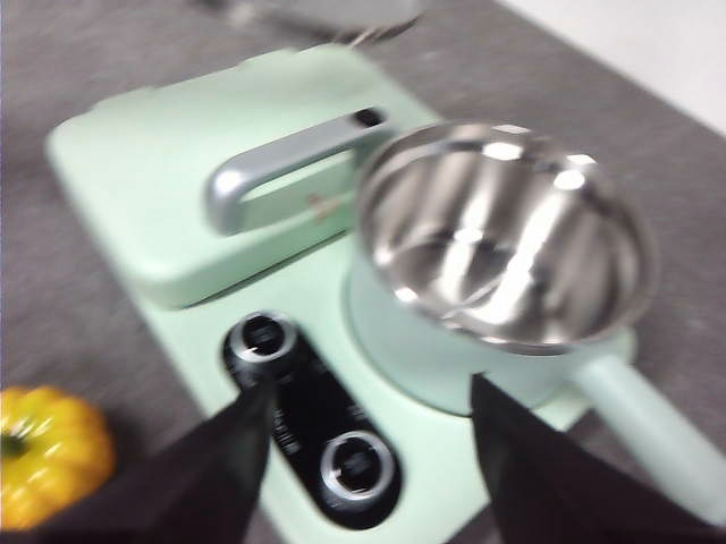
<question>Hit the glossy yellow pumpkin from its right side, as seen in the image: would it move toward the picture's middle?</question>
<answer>no</answer>
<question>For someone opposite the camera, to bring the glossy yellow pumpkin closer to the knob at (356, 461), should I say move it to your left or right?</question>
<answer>left</answer>
